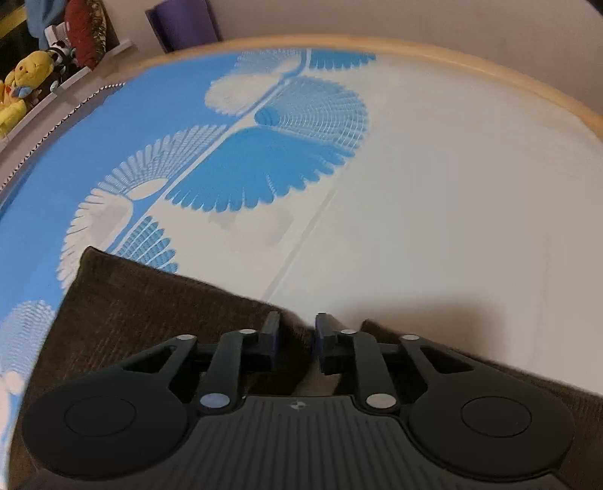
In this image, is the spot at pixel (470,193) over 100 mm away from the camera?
yes
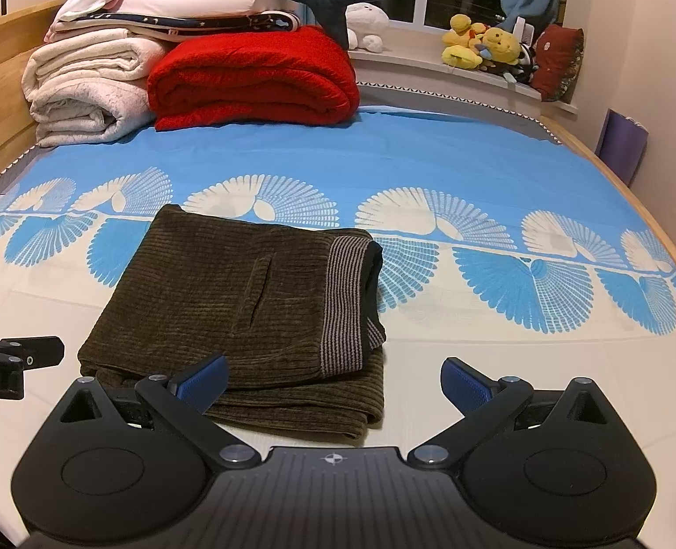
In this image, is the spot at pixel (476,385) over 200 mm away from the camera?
no
